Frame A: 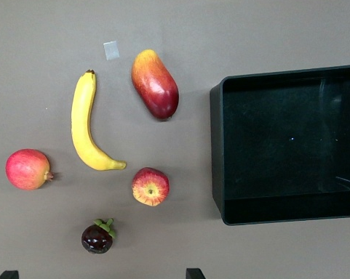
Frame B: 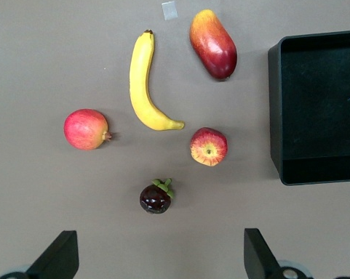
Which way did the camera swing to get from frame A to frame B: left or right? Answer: left
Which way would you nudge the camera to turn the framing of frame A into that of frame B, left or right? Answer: left
